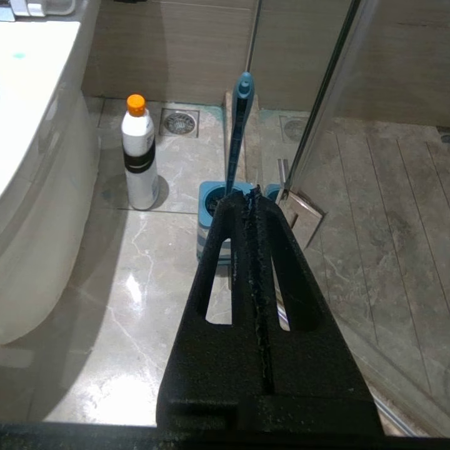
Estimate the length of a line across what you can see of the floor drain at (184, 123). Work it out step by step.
True size ≈ 7.5 cm
Endpoints: (164, 123), (195, 123)
Apparent size = 195 − 164 = 31 px
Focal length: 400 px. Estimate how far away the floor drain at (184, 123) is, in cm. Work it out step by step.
Depth = focal length × true size / apparent size = 400 × 7.5 / 31 = 96.8 cm
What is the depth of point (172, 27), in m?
0.84
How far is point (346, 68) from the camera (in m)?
0.36
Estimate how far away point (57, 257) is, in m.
0.73
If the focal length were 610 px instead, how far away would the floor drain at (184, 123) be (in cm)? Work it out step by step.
Depth = focal length × true size / apparent size = 610 × 7.5 / 31 = 147.6 cm
